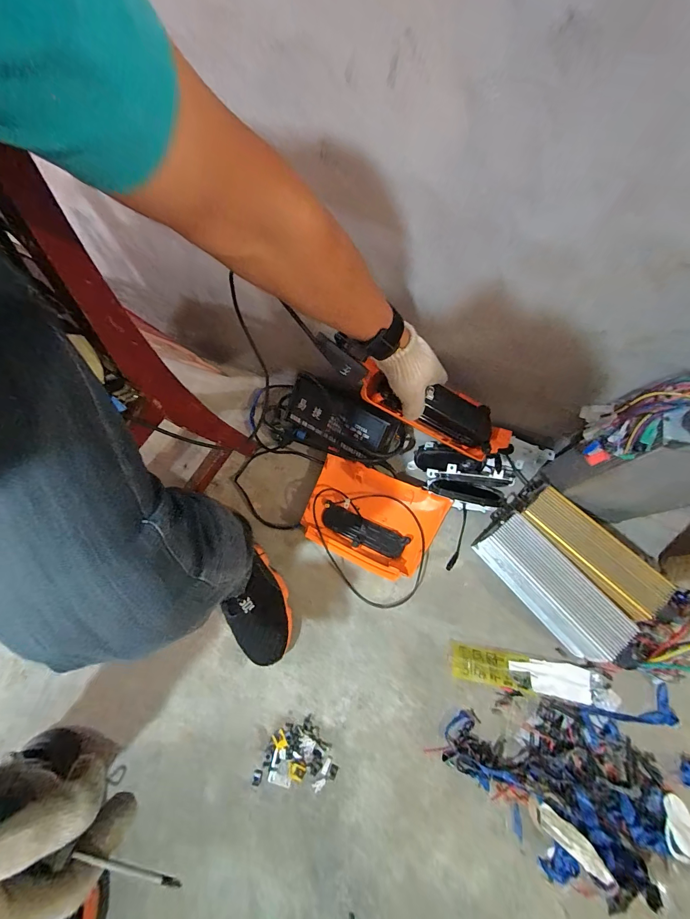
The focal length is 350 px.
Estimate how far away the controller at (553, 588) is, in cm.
57.5
